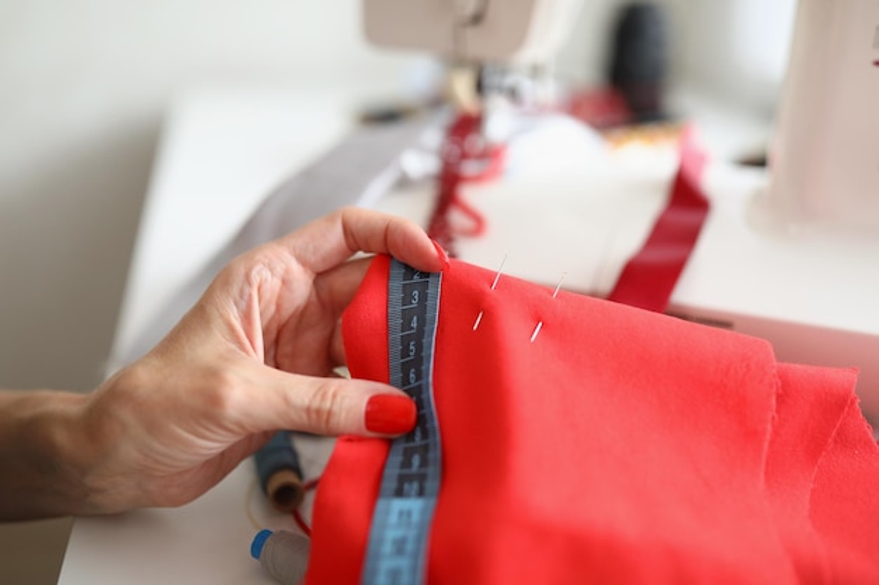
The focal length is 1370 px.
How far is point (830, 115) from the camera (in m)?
0.599
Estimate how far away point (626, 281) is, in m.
0.594
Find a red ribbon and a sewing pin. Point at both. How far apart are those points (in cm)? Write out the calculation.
Red ribbon: pixel (667, 237), depth: about 63.9 cm
Sewing pin: pixel (493, 288), depth: about 52.8 cm
Offset in the image plane: about 8.9 cm
Depth offset = 63.9 - 52.8 = 11.1 cm
Distance = sqrt(offset in the image plane^2 + depth offset^2) = sqrt(8.9^2 + 11.1^2) = 14.2 cm
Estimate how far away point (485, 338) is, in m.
0.508
